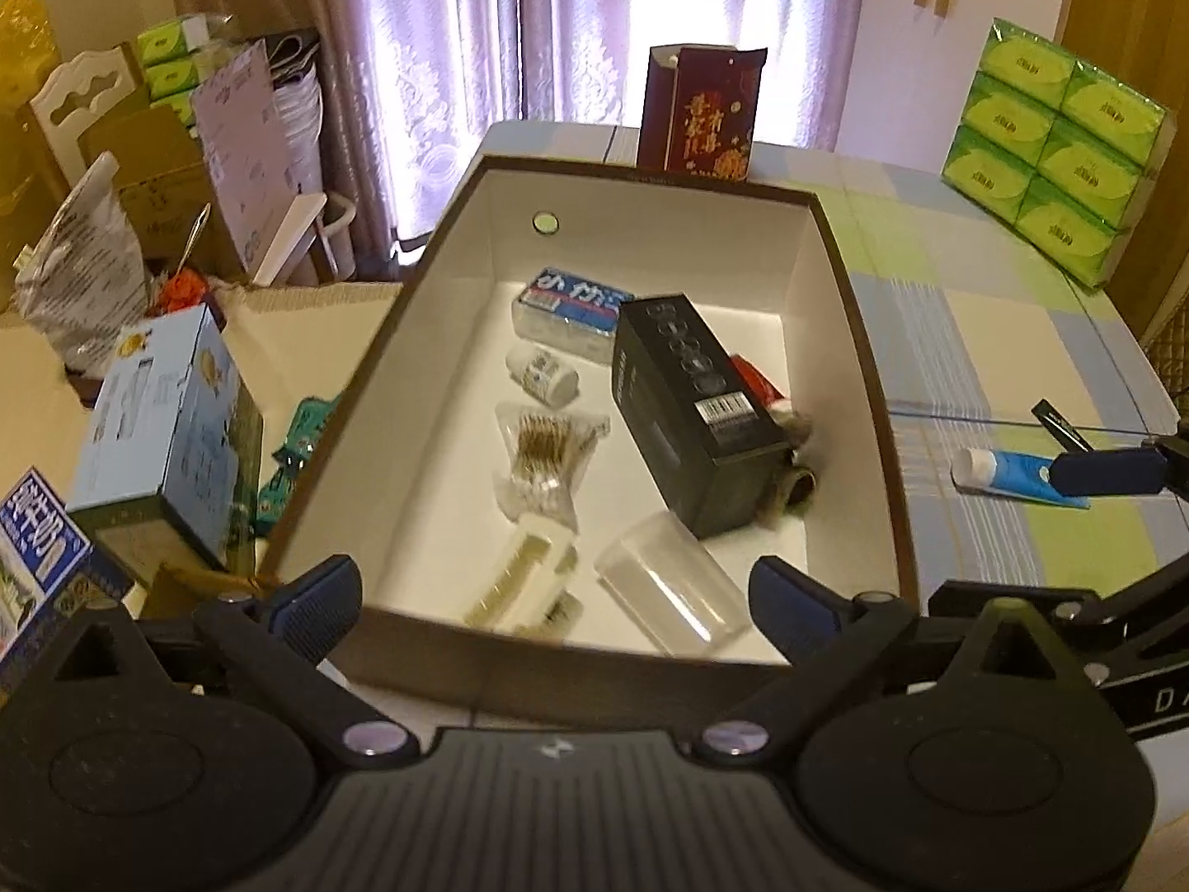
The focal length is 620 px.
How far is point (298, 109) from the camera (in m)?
1.187
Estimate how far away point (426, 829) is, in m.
0.046
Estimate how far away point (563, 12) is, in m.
1.220
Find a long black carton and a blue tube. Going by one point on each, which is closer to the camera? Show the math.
Long black carton: at (693, 413), depth ≈ 29.0 cm
Blue tube: at (1015, 473), depth ≈ 33.3 cm
Comparison: 29.0 < 33.3
Answer: long black carton
